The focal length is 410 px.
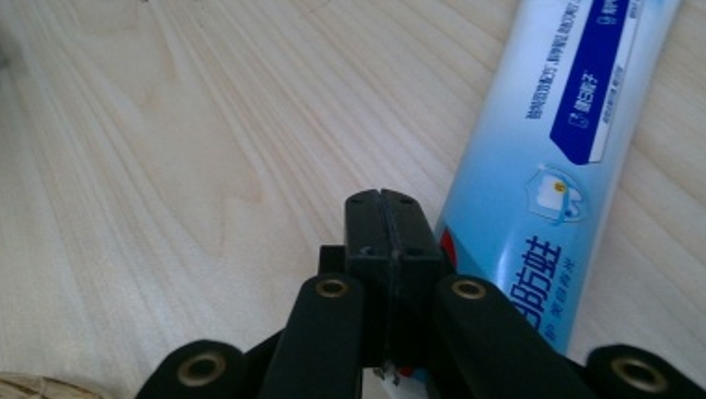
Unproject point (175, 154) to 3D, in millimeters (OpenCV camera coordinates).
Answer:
(-71, -18, 158)

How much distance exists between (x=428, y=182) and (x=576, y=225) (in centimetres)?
4.7

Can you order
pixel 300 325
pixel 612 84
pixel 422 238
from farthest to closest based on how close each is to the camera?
pixel 612 84, pixel 422 238, pixel 300 325

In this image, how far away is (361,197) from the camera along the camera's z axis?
0.11m

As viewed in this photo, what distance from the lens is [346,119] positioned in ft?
0.51

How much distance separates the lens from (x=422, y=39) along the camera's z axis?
0.545ft

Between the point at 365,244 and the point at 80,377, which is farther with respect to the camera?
the point at 80,377

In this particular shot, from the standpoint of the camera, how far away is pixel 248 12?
0.19 m

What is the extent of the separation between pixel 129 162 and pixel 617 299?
17.6cm

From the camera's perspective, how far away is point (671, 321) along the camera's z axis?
0.11 metres

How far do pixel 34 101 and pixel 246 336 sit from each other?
0.16 m

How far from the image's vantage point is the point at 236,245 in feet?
0.45

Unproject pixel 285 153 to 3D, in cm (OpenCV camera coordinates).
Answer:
(-2.6, -1.8, 15.2)

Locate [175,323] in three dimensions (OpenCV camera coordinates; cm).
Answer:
(-5.8, 4.1, 13.0)

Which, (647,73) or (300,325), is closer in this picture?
(300,325)

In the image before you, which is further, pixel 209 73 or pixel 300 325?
pixel 209 73

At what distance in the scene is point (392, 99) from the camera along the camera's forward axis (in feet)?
0.51

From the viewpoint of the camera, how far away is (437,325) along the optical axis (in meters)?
0.07

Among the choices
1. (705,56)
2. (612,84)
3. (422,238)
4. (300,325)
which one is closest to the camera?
(300,325)

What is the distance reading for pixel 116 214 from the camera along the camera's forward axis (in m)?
0.15

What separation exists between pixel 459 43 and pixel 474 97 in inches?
1.09

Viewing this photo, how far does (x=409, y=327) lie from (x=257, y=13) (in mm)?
164

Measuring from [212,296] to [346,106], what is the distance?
0.09m
